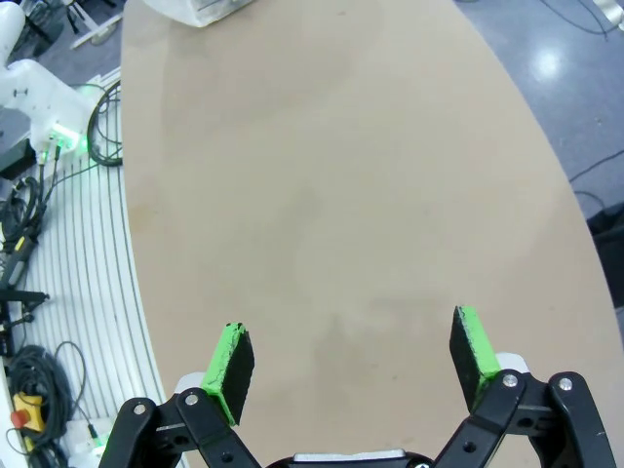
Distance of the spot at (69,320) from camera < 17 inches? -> No
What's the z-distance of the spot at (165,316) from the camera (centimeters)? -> That's 43.5 centimeters.
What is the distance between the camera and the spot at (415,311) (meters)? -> Looks like 0.387 meters.
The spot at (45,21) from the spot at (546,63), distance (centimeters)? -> I'd say 403.1 centimeters.
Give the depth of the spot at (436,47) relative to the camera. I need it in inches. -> 17.9 inches from the camera.
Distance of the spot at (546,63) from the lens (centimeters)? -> I'd say 133.2 centimeters.
